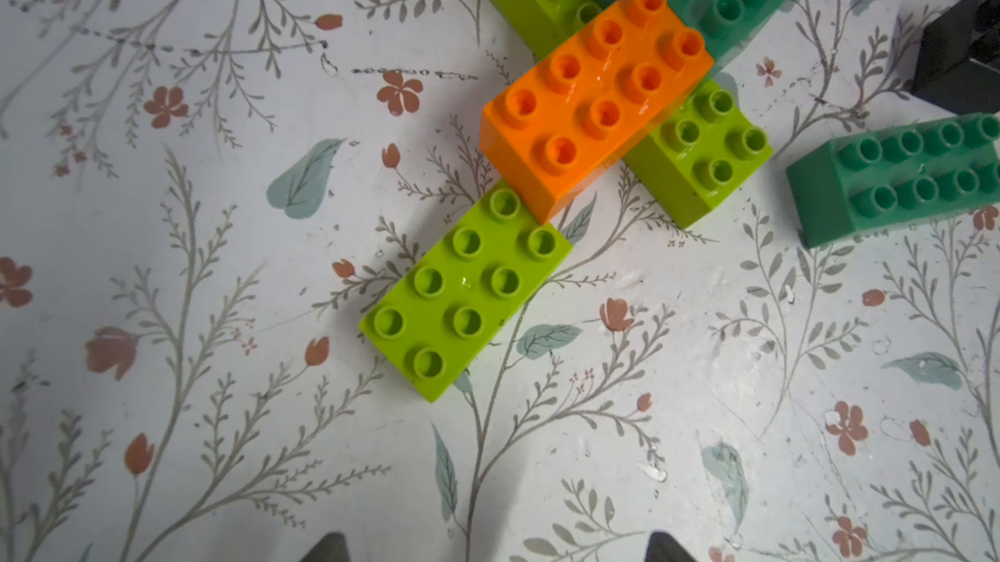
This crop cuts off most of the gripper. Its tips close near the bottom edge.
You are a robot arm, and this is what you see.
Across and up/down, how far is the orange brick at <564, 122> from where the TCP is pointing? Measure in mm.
Centering the claw on the orange brick at <564, 122> means moving it 18 millimeters to the right and 85 millimeters up.

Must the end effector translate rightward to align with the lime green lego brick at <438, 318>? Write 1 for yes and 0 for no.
0

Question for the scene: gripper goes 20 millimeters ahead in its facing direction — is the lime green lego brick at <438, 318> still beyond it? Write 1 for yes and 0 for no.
1

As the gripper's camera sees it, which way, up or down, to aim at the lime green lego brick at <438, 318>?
Per the wrist feed, pointing the jaws at the lime green lego brick at <438, 318> needs a move up.

